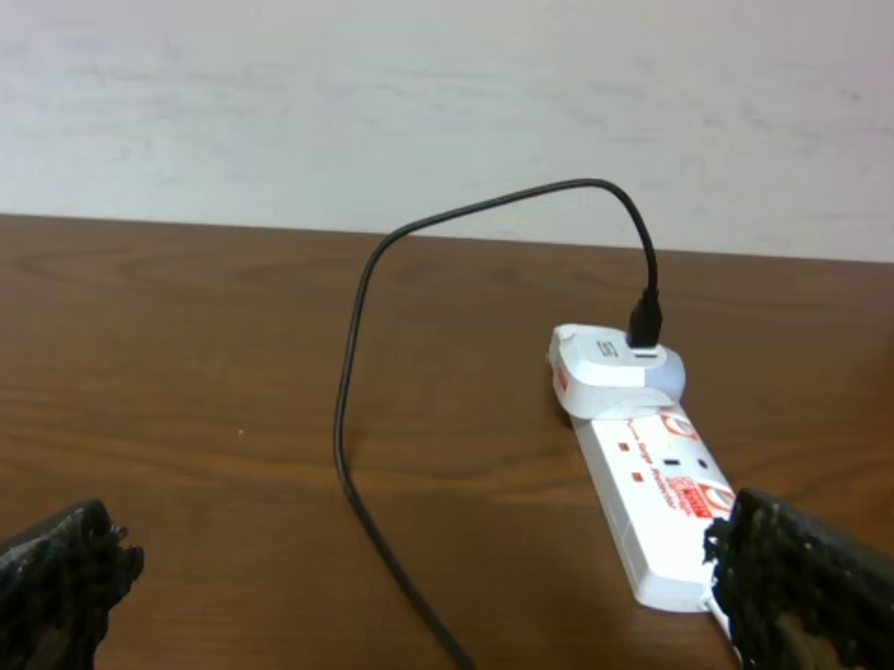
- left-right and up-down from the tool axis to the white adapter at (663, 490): Right 12.4 cm, then down 12.2 cm.
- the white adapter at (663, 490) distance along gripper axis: 16.5 cm.
